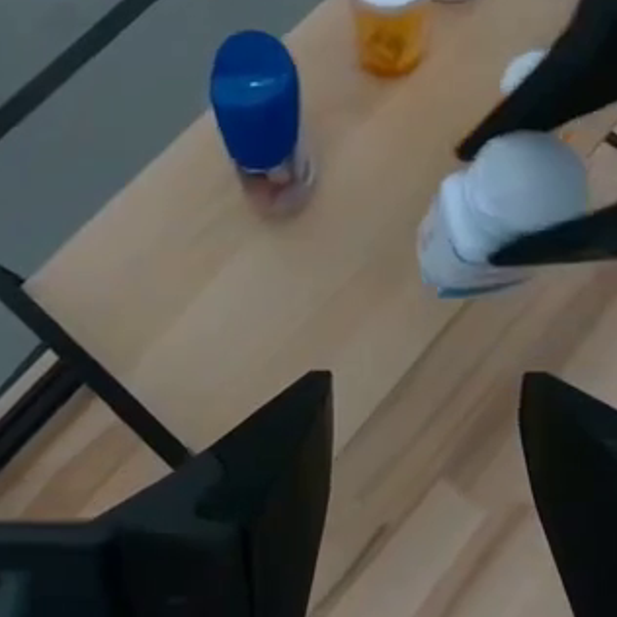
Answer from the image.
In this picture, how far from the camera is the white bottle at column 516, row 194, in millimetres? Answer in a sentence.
In camera coordinates, the white bottle at column 516, row 194 has a depth of 209mm.
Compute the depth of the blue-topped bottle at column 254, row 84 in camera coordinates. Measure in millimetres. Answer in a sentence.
Seen from the camera, the blue-topped bottle at column 254, row 84 lies at a depth of 282mm.
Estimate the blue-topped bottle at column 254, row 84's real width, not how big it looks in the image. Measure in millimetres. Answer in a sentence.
The real width of the blue-topped bottle at column 254, row 84 is roughly 37mm.
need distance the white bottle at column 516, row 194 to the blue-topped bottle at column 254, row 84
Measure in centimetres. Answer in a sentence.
Between the white bottle at column 516, row 194 and the blue-topped bottle at column 254, row 84, the distance is 14cm.
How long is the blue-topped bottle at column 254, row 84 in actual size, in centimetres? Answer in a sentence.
The span of the blue-topped bottle at column 254, row 84 along its longest direction is 9cm.
